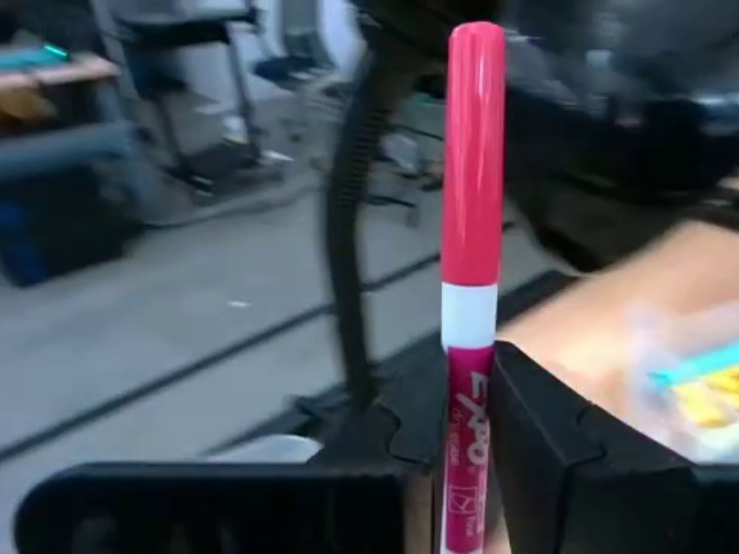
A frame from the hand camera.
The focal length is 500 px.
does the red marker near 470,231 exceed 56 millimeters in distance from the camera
Yep.
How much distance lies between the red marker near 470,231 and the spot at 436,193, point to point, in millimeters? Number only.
2848
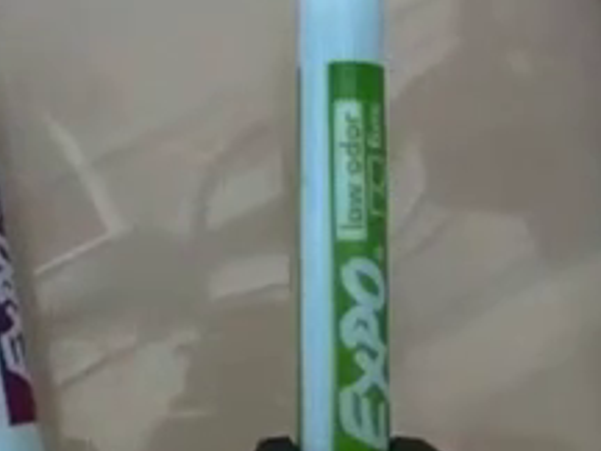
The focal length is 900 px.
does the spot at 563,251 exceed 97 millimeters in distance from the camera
Yep.
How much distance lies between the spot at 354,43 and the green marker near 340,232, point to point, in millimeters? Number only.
22
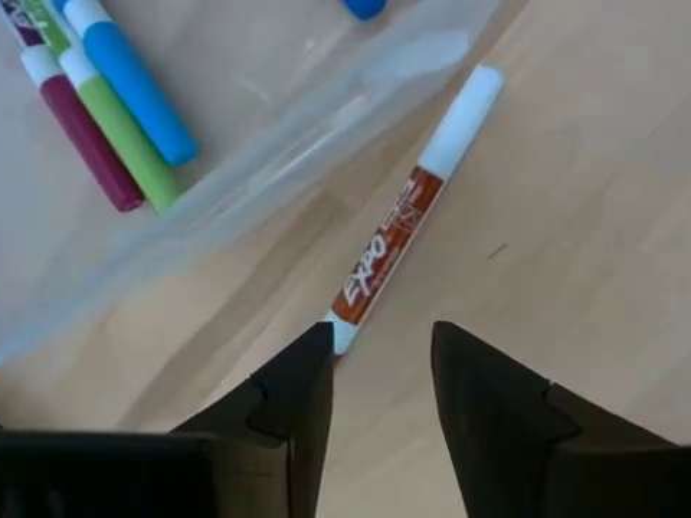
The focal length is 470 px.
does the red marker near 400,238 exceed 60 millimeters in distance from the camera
Yep.
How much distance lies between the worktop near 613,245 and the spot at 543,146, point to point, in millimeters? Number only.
33
